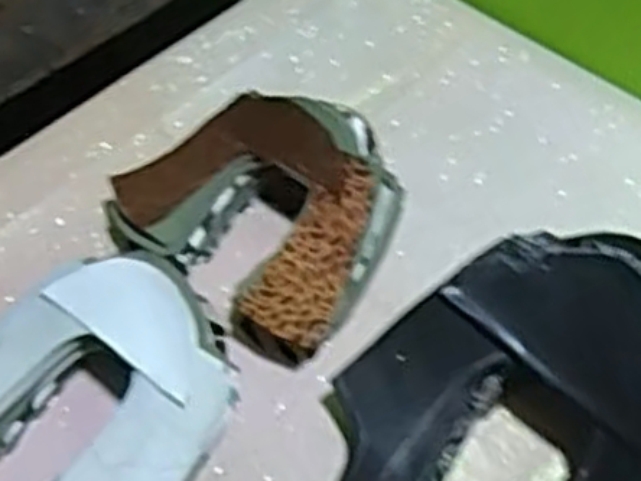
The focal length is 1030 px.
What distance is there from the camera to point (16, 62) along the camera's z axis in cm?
82.6

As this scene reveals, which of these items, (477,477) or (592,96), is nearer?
(477,477)

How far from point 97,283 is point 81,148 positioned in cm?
17.9

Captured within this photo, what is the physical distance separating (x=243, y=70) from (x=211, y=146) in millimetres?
138

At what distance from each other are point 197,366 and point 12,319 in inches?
4.77

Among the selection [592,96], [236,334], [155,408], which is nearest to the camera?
[155,408]

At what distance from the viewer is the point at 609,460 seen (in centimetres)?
57.0

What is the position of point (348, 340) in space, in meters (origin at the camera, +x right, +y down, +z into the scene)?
(0.017, 0.064, 0.693)

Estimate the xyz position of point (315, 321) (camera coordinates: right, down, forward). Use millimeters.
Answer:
(-4, 48, 631)

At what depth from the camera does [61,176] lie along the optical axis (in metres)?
0.737

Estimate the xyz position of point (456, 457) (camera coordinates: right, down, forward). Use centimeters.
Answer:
(7.8, 12.5, 62.8)

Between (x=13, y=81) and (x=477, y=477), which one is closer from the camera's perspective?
(x=477, y=477)

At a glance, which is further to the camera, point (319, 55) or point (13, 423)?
point (319, 55)

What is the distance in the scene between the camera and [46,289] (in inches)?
23.96

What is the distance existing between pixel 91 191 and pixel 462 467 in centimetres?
31.3

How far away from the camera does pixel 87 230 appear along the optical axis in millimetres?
718

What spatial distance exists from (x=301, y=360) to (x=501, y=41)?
0.331 meters

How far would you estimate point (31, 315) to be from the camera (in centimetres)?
60.9

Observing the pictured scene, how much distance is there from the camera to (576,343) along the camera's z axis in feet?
1.904

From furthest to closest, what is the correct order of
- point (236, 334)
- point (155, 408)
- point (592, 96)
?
point (592, 96), point (236, 334), point (155, 408)

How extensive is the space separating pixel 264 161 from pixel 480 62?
23.0cm

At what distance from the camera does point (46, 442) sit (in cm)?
62.1

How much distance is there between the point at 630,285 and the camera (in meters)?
0.576
